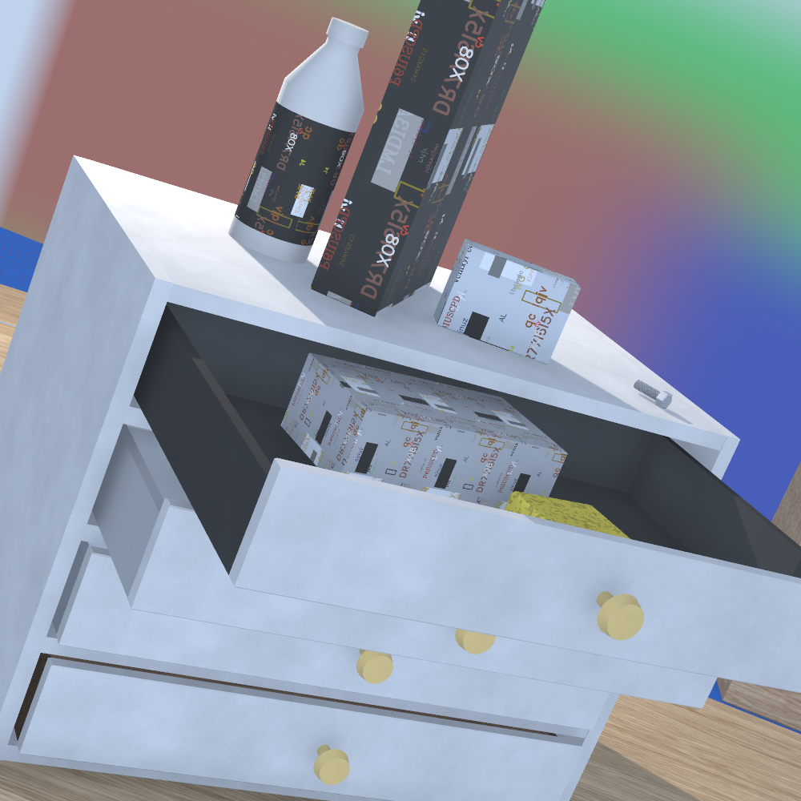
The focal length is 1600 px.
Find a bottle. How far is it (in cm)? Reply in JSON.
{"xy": [303, 149], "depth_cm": 120.3}
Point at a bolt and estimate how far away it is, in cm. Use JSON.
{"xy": [654, 394], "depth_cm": 125.9}
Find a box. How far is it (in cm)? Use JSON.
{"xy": [418, 433], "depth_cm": 106.9}
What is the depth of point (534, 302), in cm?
122.6
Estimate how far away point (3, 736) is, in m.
1.128
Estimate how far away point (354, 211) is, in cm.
115.8
